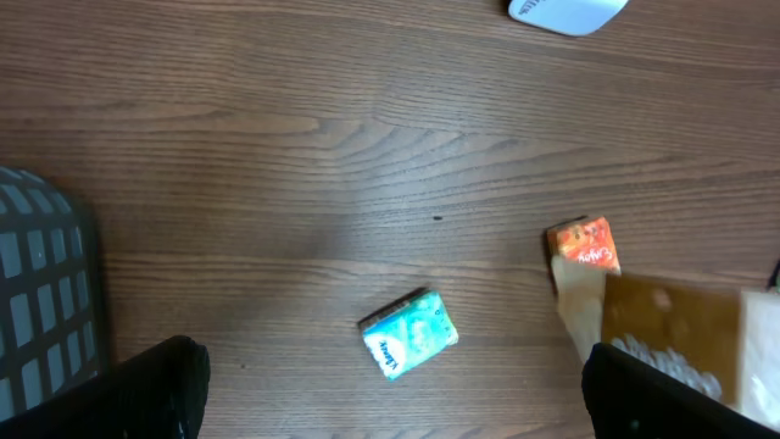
Depth of the teal packet from the viewer? A rough figure will do. Write numbers in words. -> Thirty-four centimetres
how far left-right is the grey gridded bin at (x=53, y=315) relative to the hand
A rough figure will do. Write numbers in words. -> Twenty centimetres to the left
what's the forward distance to the grey gridded bin from the fingertips along the gripper's axis
A rough figure will do. Write numbers in words. -> Eleven centimetres
